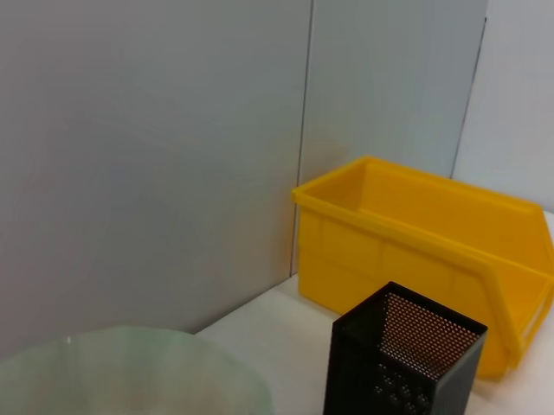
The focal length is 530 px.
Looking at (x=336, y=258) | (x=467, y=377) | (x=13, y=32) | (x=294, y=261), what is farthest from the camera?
(x=294, y=261)

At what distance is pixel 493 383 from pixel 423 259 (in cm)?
12.2

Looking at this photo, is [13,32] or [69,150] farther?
[69,150]

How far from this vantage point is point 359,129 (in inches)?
23.64

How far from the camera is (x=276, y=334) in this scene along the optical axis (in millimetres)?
486

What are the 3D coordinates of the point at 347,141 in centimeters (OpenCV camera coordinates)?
(8.5, -7.7, 58.8)

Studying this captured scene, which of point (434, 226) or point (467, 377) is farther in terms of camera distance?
point (434, 226)

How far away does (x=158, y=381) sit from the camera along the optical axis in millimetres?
384

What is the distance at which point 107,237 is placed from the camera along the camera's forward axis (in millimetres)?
381

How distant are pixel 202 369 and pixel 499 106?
2.100ft

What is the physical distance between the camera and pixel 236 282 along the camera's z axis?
51.1 centimetres

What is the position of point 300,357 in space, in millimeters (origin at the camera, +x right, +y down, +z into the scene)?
(26, 129, 460)

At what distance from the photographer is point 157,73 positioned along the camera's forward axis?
0.37m

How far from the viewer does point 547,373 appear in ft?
1.50

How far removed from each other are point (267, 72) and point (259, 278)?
0.21m

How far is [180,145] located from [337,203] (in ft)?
0.70

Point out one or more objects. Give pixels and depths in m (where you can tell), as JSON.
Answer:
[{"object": "pen holder", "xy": [402, 354]}, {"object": "yellow bin", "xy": [415, 225], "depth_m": 0.572}]

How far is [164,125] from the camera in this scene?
0.39 metres
